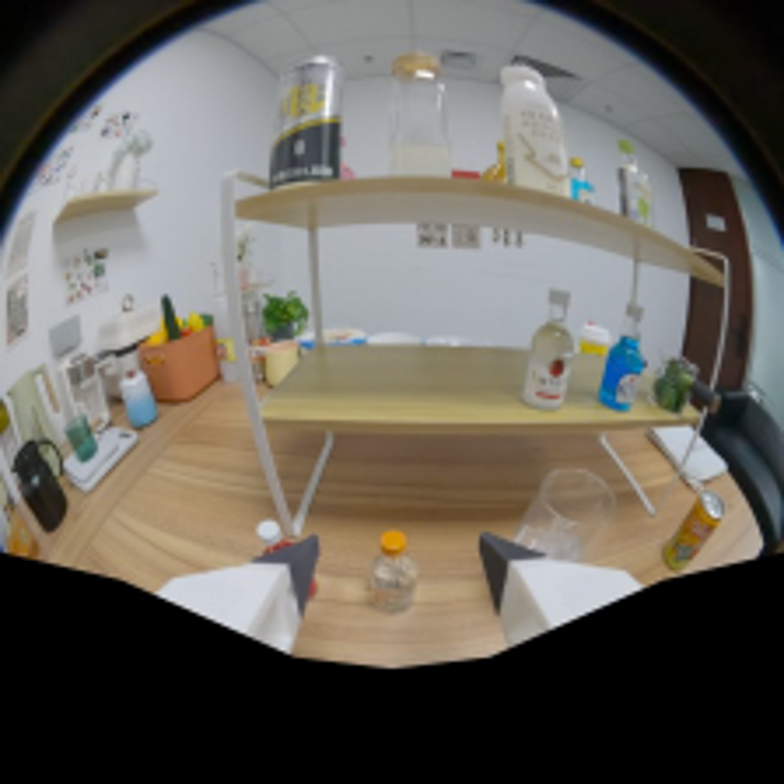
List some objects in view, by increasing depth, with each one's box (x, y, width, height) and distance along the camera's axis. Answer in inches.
small bottle with orange cap: [368, 528, 48, 84], 7.8 in
clear glass cup: [514, 469, 102, 91], 8.3 in
clear liquor bottle: [522, 290, 52, 120], 8.4 in
blue bottle: [598, 304, 50, 106], 8.5 in
wooden two-tier shelf: [224, 172, 500, 360], 10.8 in
orange basket: [140, 326, 80, 76], 22.1 in
green potted plant: [262, 290, 46, 50], 51.4 in

